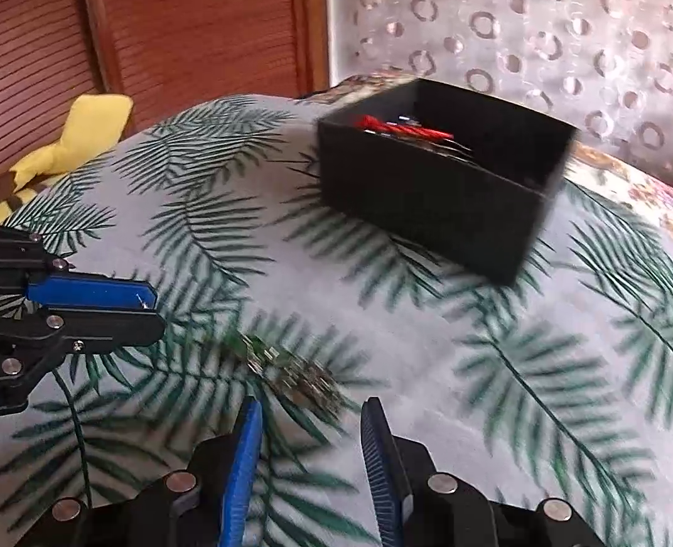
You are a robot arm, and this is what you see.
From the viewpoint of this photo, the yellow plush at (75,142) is 491 millimetres away.
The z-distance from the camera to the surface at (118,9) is 621 millimetres.
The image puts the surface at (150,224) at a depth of 234 millimetres.
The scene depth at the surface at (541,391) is 141 millimetres.
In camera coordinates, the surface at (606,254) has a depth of 206 millimetres.
